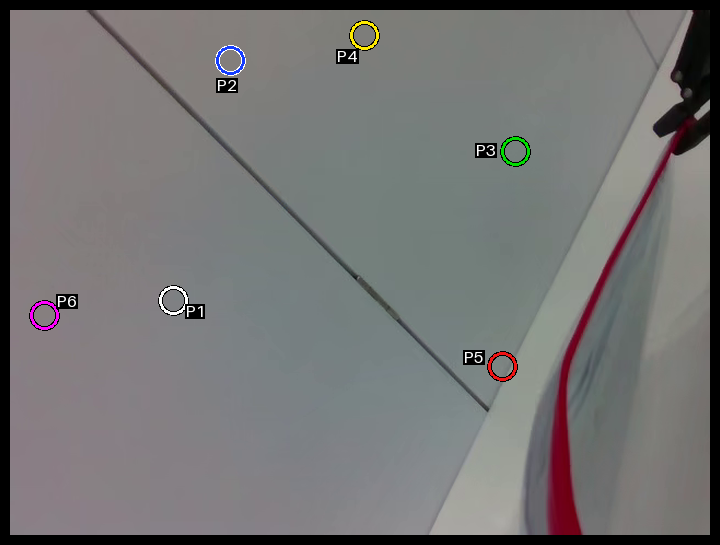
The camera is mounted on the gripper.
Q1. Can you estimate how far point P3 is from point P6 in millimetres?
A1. Straight line: 357 mm.

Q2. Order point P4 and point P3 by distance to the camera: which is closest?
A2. Point P4 is in front.

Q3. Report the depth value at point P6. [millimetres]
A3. Close to 324 mm.

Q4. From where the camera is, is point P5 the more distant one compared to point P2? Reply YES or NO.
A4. YES

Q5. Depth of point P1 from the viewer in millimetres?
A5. I'd estimate 359 mm.

